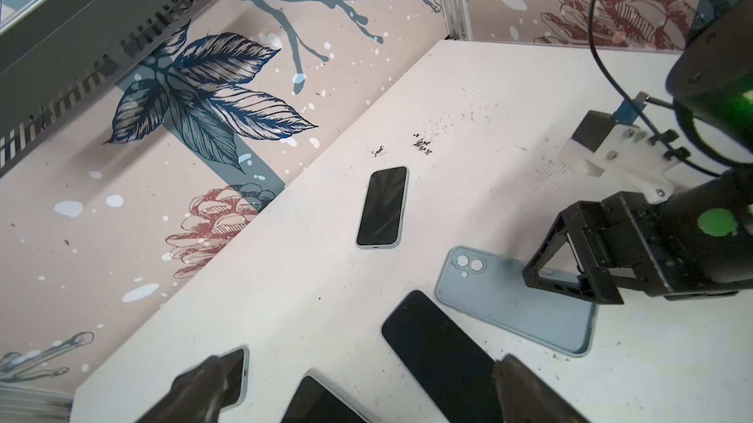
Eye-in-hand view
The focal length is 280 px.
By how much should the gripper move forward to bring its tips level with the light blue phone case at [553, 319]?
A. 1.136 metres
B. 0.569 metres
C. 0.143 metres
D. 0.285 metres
C
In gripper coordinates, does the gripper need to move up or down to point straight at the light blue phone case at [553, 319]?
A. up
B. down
B
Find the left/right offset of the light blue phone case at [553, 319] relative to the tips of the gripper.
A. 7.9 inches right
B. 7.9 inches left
A
